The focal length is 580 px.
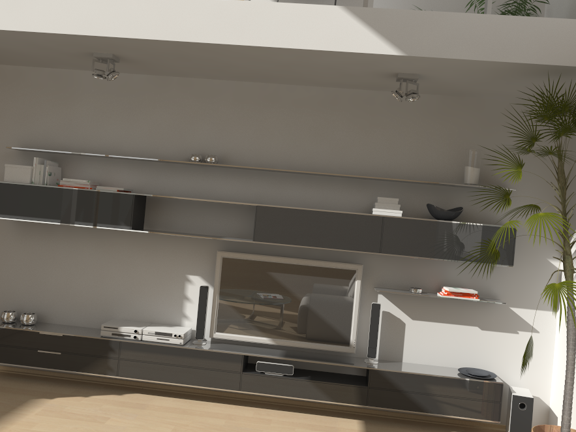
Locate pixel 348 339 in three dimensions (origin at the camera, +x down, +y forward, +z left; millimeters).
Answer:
(1016, 4782, -499)

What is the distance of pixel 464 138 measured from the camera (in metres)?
4.79

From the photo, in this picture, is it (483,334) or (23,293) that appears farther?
(23,293)

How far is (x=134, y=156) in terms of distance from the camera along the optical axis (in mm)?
5022

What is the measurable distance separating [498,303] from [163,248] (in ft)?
9.16

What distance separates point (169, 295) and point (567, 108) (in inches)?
133

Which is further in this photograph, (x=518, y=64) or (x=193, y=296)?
(x=193, y=296)

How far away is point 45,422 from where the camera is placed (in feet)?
13.4

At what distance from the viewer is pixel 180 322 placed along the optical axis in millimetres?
4989

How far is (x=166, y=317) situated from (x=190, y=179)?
1.20 meters

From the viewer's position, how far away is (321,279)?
480 cm

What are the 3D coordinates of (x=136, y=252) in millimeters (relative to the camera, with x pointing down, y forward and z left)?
(314, 5020, 1314)

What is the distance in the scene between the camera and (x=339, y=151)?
4.88m

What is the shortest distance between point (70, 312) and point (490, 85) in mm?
3949

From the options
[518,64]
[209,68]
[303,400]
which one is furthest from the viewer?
[303,400]

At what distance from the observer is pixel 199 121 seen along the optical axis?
4.97 m

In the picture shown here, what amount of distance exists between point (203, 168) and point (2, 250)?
6.41 feet

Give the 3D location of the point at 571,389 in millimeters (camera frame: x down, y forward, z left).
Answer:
(1135, 3813, -1850)

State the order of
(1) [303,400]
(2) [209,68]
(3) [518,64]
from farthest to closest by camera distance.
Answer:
(1) [303,400]
(2) [209,68]
(3) [518,64]

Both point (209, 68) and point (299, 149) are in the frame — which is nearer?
point (209, 68)

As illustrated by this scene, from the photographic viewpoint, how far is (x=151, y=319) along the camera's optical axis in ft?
16.4

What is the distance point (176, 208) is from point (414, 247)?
2029mm

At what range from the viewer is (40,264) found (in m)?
5.09
